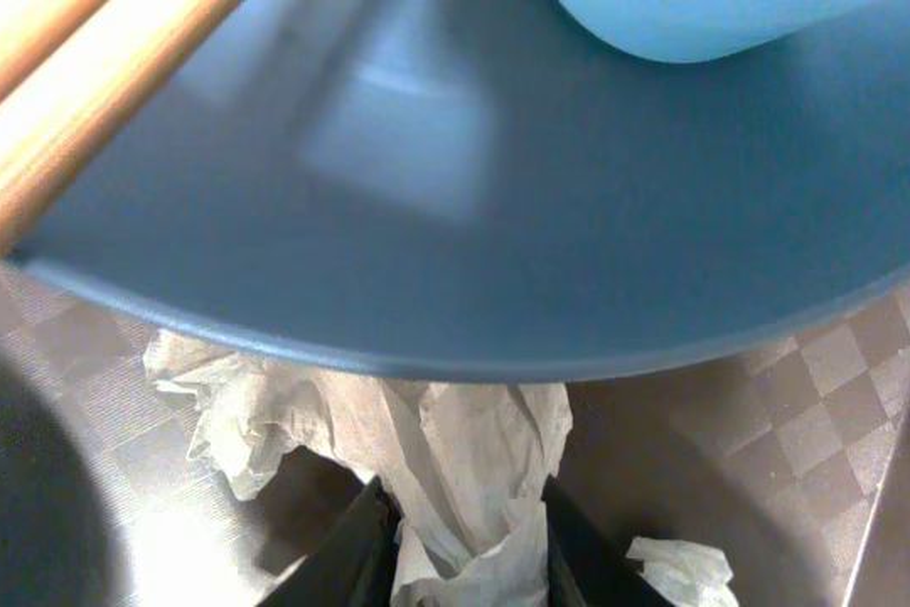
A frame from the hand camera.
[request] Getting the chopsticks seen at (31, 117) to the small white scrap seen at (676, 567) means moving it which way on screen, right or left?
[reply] Right.
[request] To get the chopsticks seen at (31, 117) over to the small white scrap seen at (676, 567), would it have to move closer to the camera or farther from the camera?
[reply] Farther.
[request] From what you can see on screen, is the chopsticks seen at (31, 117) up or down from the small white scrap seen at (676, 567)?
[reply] Up.
